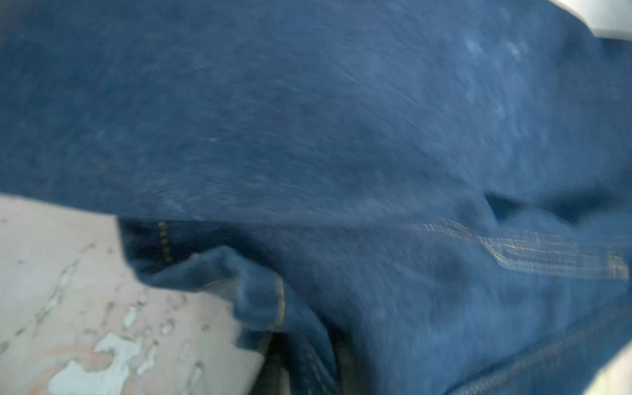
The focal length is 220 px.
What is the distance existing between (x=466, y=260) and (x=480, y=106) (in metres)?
0.086

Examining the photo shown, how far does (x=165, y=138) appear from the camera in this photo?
0.083 meters

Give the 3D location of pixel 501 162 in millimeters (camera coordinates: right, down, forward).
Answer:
(118, -30, 134)

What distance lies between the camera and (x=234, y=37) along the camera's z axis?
3.51 inches

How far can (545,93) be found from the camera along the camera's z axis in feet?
0.503

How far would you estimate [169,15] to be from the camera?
0.083m

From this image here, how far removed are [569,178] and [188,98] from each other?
9.20 inches

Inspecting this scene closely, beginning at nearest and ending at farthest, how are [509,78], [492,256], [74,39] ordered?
[74,39] < [492,256] < [509,78]

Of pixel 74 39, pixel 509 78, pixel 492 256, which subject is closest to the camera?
pixel 74 39

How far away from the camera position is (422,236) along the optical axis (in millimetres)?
107

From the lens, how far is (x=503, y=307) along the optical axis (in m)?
0.122

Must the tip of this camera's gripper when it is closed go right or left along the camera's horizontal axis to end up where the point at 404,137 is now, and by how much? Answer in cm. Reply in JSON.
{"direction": "right", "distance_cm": 4.8}

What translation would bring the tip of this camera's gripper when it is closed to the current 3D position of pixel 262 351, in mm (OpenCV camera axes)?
(-19, 6, 5)

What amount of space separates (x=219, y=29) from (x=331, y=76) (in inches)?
1.91

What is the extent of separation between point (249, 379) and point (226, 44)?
130 mm

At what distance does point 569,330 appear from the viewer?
13.2 cm

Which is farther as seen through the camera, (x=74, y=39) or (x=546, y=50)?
(x=546, y=50)

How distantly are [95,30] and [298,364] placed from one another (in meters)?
0.136

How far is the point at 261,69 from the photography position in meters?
0.092

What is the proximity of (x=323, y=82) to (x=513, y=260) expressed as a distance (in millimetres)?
139

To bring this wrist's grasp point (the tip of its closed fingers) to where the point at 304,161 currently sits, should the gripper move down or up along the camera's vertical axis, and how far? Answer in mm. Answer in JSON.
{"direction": "up", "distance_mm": 72}

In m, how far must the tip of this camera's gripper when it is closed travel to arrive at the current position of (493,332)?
0.105

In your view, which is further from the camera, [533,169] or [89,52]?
[533,169]

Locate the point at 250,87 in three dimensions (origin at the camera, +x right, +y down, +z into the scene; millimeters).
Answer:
(-24, -49, 90)

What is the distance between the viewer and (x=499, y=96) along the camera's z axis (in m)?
0.139

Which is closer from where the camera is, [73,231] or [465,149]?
[73,231]

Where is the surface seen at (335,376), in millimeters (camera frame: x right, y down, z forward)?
(11, 59, 86)
